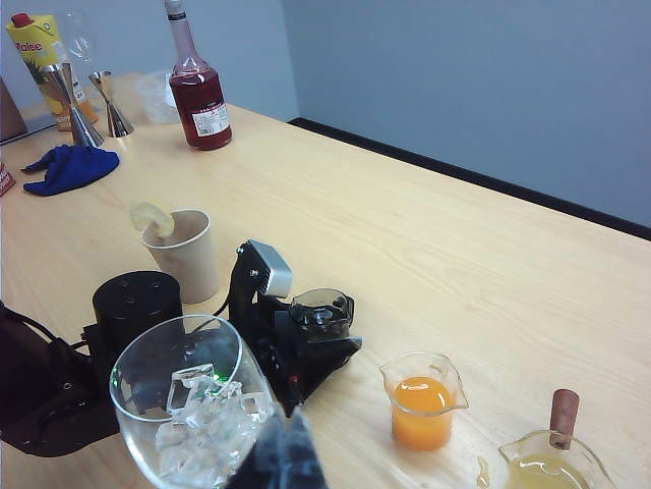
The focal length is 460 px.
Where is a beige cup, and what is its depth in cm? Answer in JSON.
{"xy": [184, 255], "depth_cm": 50.4}
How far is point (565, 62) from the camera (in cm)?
158.8
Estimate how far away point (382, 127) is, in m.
2.405
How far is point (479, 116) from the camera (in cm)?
194.6
